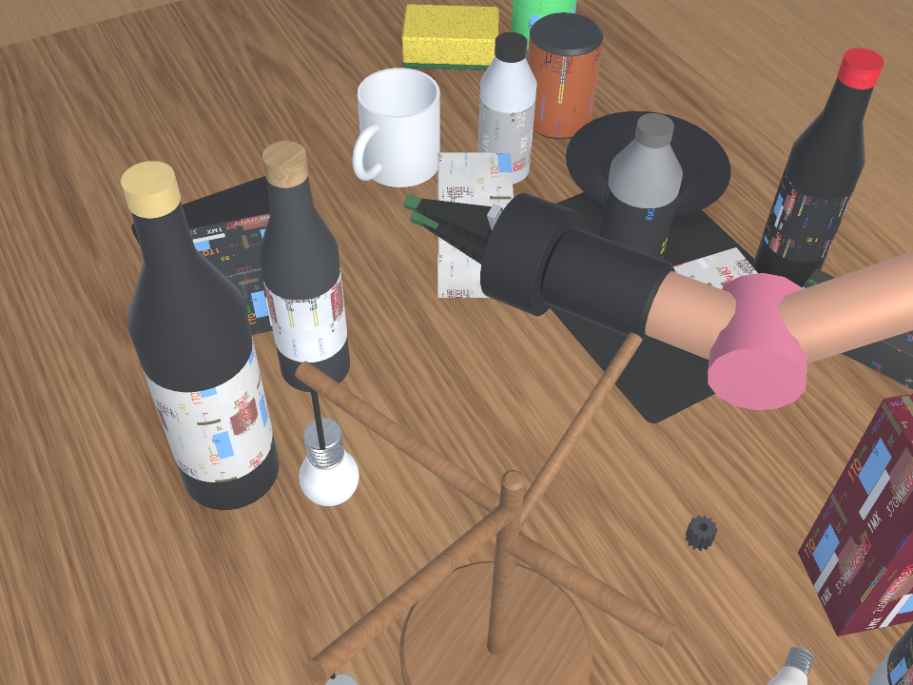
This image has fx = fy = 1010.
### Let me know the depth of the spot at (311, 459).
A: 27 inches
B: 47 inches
A

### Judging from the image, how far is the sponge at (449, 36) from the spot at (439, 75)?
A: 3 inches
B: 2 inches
B

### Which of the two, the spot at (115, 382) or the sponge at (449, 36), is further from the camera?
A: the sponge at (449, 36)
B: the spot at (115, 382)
A

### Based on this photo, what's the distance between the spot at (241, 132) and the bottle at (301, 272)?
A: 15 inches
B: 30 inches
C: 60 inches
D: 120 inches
A

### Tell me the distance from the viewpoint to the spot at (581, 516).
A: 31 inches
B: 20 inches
A

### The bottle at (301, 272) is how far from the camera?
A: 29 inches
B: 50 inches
A

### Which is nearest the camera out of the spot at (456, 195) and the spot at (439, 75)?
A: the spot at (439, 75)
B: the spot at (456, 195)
B

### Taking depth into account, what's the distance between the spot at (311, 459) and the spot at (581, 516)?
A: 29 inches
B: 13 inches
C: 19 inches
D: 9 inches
D

